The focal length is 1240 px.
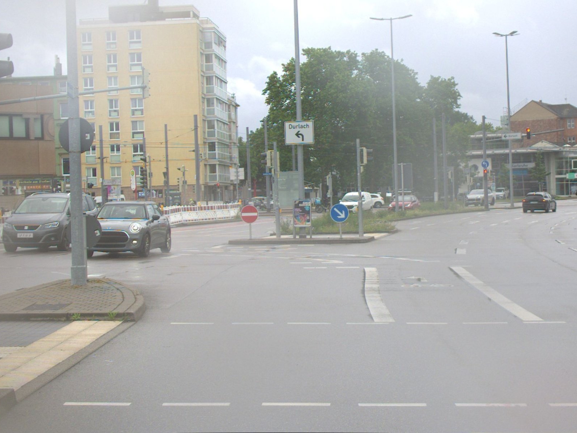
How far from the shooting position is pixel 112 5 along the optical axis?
40.1 ft

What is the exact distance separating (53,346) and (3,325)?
88.5 inches

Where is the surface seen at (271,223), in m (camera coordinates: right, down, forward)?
(-0.57, 0.23, 40.25)

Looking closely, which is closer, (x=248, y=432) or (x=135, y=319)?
(x=248, y=432)

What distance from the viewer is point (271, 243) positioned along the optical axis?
40.1m

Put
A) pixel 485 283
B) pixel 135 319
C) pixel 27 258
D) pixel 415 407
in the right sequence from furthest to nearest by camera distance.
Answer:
pixel 27 258 → pixel 485 283 → pixel 135 319 → pixel 415 407

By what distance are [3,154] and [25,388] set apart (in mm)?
54516

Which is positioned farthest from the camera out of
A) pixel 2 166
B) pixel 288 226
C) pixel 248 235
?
pixel 2 166

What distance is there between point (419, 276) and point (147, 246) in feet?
34.2

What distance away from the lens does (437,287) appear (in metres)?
20.9

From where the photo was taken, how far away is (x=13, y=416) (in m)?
8.69

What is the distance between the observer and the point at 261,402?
9287 millimetres

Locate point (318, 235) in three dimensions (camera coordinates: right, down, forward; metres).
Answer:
(0.96, 0.60, 39.95)

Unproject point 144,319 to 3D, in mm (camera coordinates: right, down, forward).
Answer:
(-1763, 1242, 15065)

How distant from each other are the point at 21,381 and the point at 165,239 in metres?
22.3

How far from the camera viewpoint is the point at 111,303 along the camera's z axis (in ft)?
54.3

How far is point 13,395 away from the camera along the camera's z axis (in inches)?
351

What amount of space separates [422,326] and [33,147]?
51.7 metres

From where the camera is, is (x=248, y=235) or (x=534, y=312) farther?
(x=248, y=235)

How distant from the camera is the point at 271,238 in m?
39.5

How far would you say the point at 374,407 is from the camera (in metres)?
9.09

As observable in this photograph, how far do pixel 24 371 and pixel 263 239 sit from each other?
28863 millimetres

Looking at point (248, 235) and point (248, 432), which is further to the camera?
point (248, 235)
